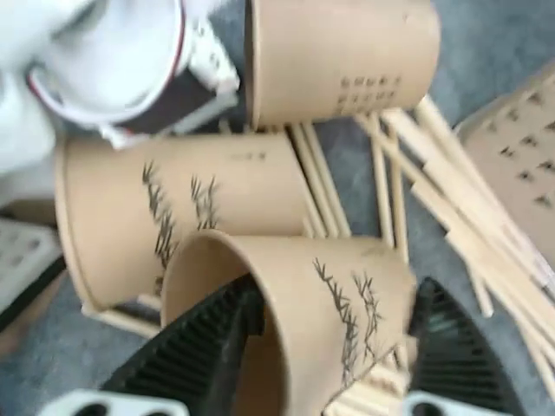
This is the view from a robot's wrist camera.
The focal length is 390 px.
**Question:** Give me the depth of the spot at pixel [353, 200].
1. 34.0cm 2. 9.5cm 3. 22.3cm 4. 14.6cm
**Answer:** 3.

**Question:** Which one is deeper in the image, the spot at pixel [538, 353] or the spot at pixel [280, 253]?
1. the spot at pixel [538, 353] 2. the spot at pixel [280, 253]
**Answer:** 1.

**Question:** Can you measure the spot at pixel [280, 253] to the spot at pixel [353, 200]?
1. 5.8cm 2. 20.3cm 3. 38.0cm 4. 10.9cm
**Answer:** 4.

**Question:** Now find how far the spot at pixel [148, 53] is from the spot at pixel [379, 197].
1. 44.2cm 2. 9.0cm 3. 26.0cm 4. 15.3cm
**Answer:** 4.

**Question:** Report the depth value at the spot at pixel [272, 209].
1. 15.6cm 2. 7.3cm
**Answer:** 1.

